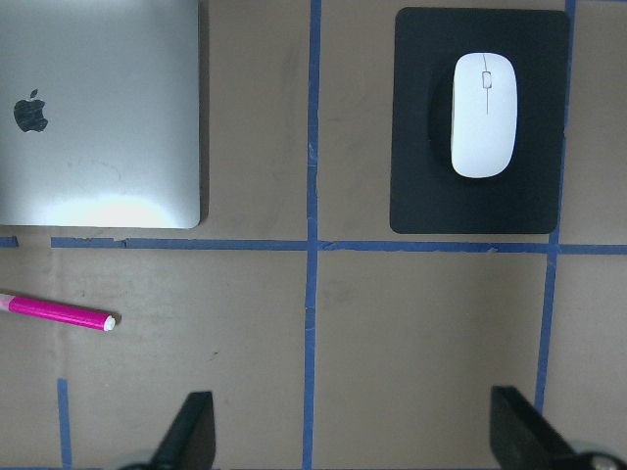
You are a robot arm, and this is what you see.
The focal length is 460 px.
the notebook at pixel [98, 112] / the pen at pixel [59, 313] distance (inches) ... 7.7
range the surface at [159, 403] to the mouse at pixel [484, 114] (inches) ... 16.5
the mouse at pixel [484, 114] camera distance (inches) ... 15.8
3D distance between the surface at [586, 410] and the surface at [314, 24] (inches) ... 18.6
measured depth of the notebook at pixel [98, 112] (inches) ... 16.3
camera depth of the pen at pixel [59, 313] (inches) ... 17.2
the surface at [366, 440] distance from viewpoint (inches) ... 18.5
